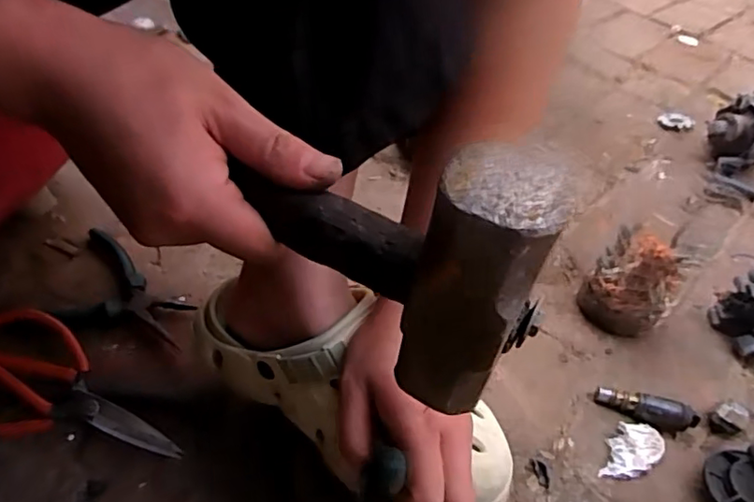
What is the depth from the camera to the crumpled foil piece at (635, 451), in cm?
52.3
